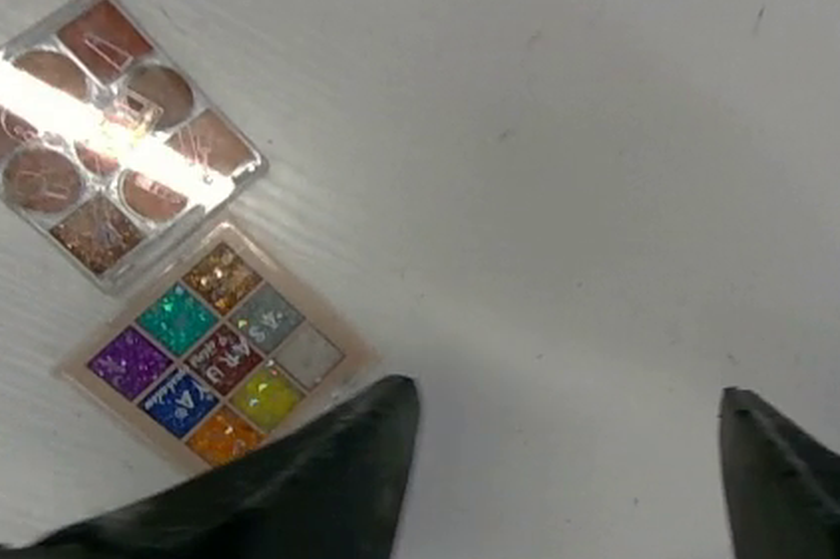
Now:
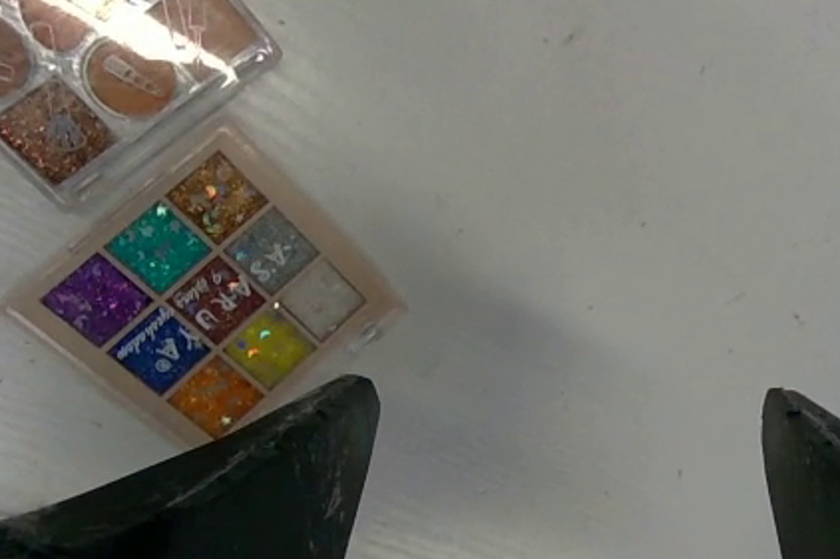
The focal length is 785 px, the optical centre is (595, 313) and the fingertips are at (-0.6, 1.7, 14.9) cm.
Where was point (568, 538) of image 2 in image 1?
out of view
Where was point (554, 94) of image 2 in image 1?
[493, 181]
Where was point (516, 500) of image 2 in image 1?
[487, 529]
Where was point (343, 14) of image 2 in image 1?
[317, 131]
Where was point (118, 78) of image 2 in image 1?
[146, 191]
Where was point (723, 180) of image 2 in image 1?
[648, 242]
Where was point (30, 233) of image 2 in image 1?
[78, 313]
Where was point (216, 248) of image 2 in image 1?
[222, 318]
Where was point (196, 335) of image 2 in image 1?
[207, 388]
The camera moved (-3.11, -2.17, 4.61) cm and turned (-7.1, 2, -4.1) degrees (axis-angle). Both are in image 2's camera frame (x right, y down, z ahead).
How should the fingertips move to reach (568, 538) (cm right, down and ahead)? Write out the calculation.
In image 1: out of view, so can't triangulate
Depth ~ 28.3 cm
Right of the camera = (x - centre x) * depth / focal length = (568 - 595) * 28.3 / 785 = -1.0 cm
Down from the camera = (y - centre y) * depth / focal length = (538 - 313) * 28.3 / 785 = 8.1 cm
Offset = (right, down, depth) - fingertips = (-1.0, 8.1, 28.3) - (-0.6, 1.7, 14.9) = (-0.4, 6.4, 13.4) cm
Would closing now pinch that exact spot? no
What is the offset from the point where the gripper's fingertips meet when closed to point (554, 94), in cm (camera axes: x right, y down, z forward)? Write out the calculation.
In image 1: (493, 181)
Lens distortion: small
With the camera's turn undone = (493, 181) rotated by (7.1, -2, 4.1) degrees = (475, 69)
Parallax in x = 475 - 554 = -79 px
Pixels from centre = 475 - 595 = -120 px
Depth = (focal length * move right - pixels from centre * move ahead) / parallax = (785 * (-3.11) - (-120) * 4.61) / (-79) = (-2441.35 - (-553.2)) / (-79) = -1888.15 / (-79) = 23.9 cm
Right of the camera = (x - centre x) * depth / focal length = (554 - 595) * 23.9 / 785 = -1.2 cm
Down from the camera = (y - centre y) * depth / focal length = (94 - 313) * 23.9 / 785 = -6.7 cm
Offset = (right, down, depth) - fingertips = (-1.2, -6.7, 23.9) - (-0.6, 1.7, 14.9) = (-0.6, -8.4, 9.0) cm
Would closing now pinch that exact spot? no
